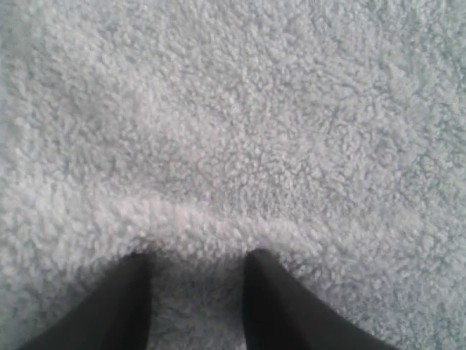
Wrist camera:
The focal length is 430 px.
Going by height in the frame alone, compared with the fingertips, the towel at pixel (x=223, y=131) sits higher.
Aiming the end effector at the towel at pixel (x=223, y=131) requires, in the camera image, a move up.
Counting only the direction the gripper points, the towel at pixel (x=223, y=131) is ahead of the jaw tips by 0.026 m.
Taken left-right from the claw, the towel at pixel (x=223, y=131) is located 0.007 m to the right.
